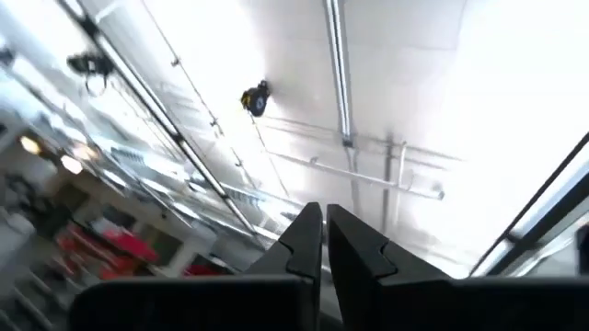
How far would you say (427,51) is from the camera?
0.573 metres

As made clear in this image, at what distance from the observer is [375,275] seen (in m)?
0.060

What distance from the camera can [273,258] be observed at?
0.217 feet

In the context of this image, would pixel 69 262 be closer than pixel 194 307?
No

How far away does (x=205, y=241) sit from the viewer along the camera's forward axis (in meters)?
3.513

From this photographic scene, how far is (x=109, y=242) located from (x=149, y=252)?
0.418m

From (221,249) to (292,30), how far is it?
10.697ft

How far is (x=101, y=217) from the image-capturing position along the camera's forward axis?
3206mm

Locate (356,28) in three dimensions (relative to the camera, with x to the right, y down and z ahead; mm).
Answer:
(122, -282, 601)

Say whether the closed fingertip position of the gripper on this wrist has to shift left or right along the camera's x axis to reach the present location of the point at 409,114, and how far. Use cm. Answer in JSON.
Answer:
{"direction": "right", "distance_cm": 26.0}

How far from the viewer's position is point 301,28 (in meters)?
0.661

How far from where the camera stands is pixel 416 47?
22.73 inches

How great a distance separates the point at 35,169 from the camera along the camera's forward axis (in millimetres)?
2987

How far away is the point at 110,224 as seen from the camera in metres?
3.209

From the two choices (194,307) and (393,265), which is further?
(393,265)

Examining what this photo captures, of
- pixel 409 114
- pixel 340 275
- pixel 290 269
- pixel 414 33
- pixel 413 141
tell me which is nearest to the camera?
pixel 290 269

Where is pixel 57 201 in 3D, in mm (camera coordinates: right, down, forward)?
(-2522, 354, 3112)

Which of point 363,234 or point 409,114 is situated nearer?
point 363,234

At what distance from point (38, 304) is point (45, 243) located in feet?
1.847

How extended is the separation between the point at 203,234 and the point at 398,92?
329.0 centimetres

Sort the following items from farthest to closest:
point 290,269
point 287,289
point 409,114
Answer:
point 409,114 > point 290,269 > point 287,289

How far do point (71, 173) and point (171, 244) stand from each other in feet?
4.419

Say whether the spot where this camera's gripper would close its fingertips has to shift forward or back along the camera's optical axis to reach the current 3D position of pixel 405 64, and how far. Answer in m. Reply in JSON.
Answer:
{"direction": "forward", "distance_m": 0.505}

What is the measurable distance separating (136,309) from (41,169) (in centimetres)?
397.6

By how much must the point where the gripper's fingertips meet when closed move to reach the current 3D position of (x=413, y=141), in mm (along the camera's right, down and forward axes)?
(295, -90, 664)

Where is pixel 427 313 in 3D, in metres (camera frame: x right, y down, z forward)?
(0.018, 0.020, 0.041)

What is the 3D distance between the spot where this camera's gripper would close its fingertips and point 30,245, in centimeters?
385.0
